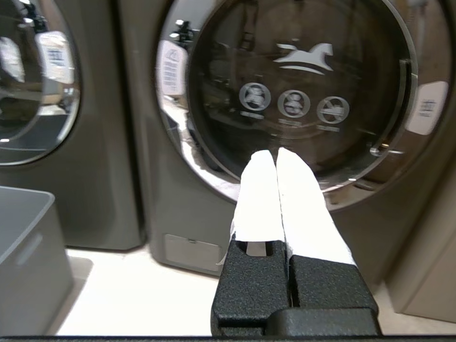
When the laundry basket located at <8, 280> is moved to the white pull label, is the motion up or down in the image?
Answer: up
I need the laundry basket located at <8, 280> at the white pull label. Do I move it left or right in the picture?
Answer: right
